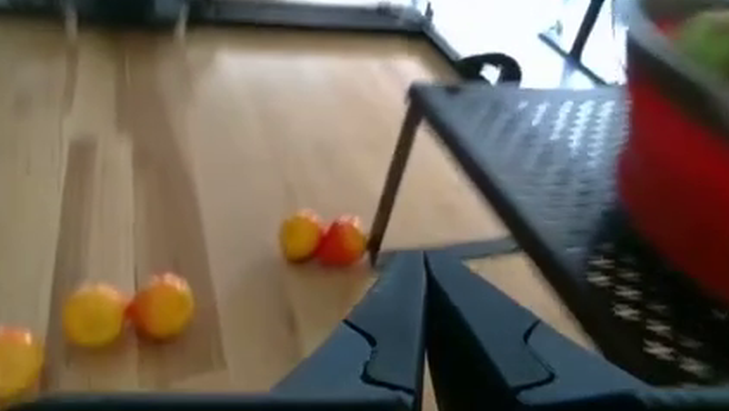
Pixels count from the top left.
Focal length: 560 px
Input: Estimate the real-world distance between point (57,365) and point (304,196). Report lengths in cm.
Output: That's roughly 20.2 centimeters.
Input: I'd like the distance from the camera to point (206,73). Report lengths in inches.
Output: Maybe 22.2 inches.
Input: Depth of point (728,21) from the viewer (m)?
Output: I'd say 0.221 meters.
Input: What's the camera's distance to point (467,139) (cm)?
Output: Approximately 26.7 centimeters.
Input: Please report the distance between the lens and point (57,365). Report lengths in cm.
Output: I'd say 28.8 centimeters.
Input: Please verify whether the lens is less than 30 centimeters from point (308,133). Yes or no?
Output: no
